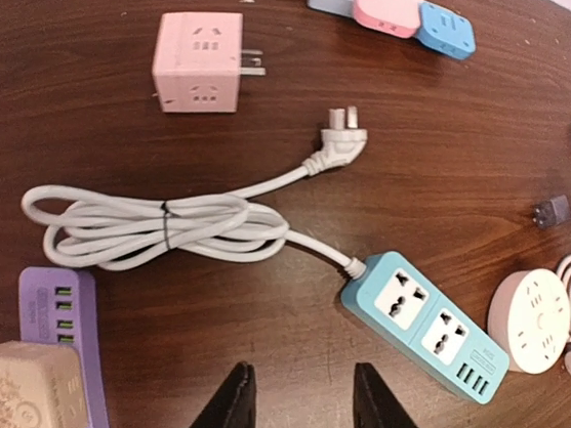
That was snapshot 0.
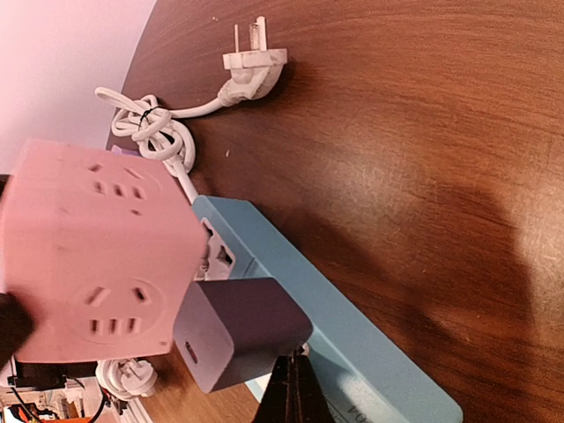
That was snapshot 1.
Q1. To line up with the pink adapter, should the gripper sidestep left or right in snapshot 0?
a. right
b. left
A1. a

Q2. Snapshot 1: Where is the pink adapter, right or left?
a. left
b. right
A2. a

